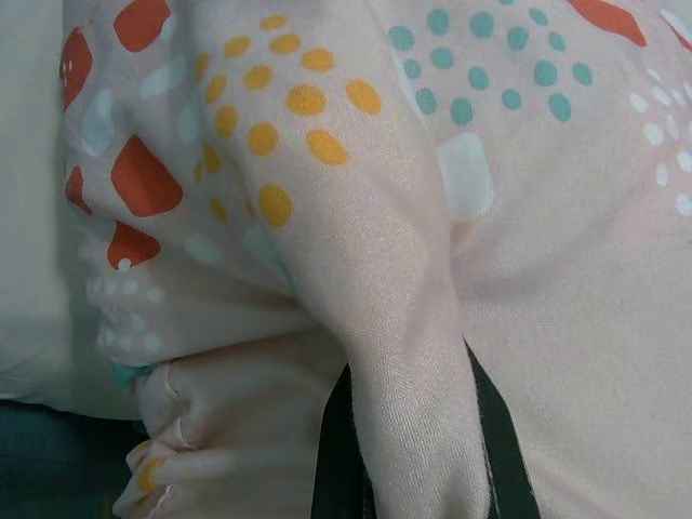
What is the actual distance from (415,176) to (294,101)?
0.024 meters

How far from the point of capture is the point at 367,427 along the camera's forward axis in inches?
2.52

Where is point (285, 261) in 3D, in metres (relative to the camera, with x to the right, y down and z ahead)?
(-0.010, 0.000, 0.069)

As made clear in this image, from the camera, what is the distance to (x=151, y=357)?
127 millimetres

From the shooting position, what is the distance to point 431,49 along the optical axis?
0.110 m

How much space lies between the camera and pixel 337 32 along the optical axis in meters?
0.082

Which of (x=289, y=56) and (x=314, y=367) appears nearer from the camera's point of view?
(x=289, y=56)

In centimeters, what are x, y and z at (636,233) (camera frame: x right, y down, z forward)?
(7.4, -0.7, 11.4)

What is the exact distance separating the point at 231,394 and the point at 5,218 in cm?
20.9

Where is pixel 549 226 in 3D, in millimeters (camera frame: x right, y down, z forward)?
(48, -8, 107)

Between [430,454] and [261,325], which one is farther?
[261,325]

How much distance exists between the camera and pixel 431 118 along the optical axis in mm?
106

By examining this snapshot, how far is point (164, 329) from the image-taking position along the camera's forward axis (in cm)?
12.4

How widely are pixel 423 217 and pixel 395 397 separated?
2.9cm

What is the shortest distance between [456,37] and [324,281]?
82mm

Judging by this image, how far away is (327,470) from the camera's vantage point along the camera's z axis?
0.064 meters

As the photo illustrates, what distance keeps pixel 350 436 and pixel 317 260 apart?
0.027m

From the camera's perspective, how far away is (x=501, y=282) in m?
0.106

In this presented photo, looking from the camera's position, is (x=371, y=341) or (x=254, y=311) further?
(x=254, y=311)

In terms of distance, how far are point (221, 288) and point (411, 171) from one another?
6.3 centimetres

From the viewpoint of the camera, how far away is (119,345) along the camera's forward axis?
0.429ft
